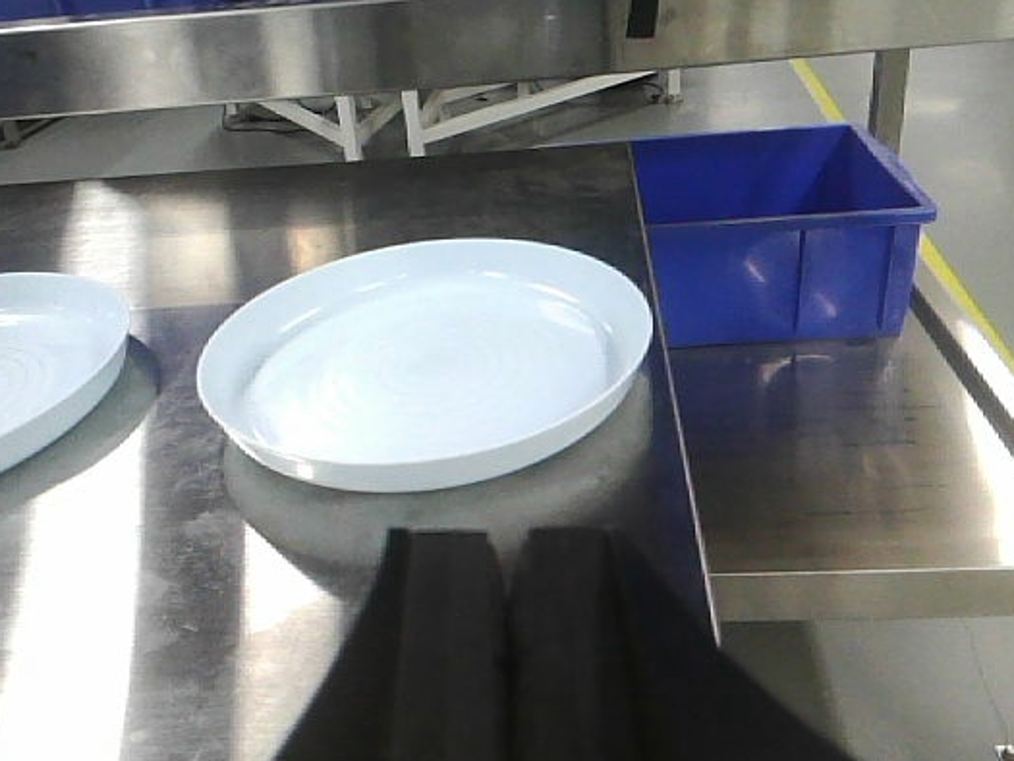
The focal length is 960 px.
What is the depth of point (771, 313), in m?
1.163
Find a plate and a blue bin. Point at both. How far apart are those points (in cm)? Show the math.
Plate: pixel (439, 364), depth ~ 40.2 cm
Blue bin: pixel (783, 232), depth ~ 110.6 cm
Gap in the image plane ~ 37.4 cm
Depth gap = 110.6 - 40.2 = 70.4 cm
Distance = sqrt(gap in the image plane**2 + depth gap**2) = sqrt(37.4**2 + 70.4**2) = 79.7 cm
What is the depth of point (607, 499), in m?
0.316
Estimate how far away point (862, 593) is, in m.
0.828
